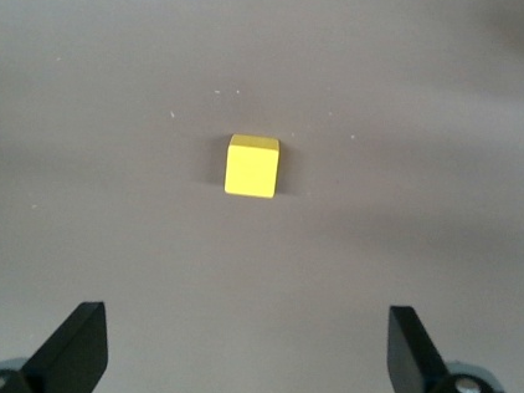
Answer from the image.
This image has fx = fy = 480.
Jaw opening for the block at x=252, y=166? From the image, the width of the block at x=252, y=166 is estimated at 5.4 cm.
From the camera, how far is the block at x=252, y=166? The estimated depth of the block at x=252, y=166 from the camera is 48.0 cm.
